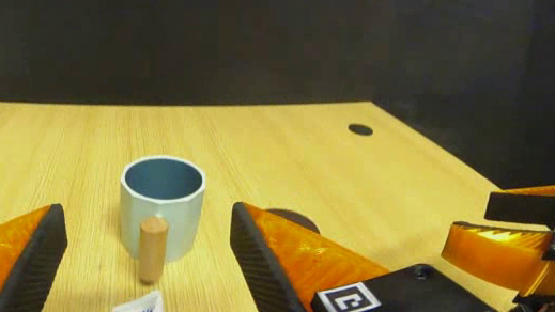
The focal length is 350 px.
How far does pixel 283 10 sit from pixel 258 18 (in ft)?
0.195

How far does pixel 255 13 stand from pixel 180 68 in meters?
0.199

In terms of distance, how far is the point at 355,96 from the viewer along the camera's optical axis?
2.813ft

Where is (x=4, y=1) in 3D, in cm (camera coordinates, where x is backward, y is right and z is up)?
(-41.5, -48.9, 31.0)

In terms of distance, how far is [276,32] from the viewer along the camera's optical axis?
0.667 metres

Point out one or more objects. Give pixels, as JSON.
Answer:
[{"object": "cup", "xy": [163, 202]}]

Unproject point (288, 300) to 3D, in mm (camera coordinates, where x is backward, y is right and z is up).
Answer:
(-95, 7, -49)

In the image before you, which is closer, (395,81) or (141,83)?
(141,83)

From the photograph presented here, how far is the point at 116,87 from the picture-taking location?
0.615 m

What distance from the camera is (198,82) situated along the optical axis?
67.8cm

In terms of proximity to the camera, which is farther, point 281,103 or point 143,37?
point 281,103

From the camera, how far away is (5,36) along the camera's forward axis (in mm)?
459

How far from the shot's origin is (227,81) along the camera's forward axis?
0.700 meters

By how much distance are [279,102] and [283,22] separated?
8.10 inches

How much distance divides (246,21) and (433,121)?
2.452 feet

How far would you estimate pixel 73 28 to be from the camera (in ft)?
1.660

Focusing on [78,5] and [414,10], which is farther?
[414,10]

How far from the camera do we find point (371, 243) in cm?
38.6
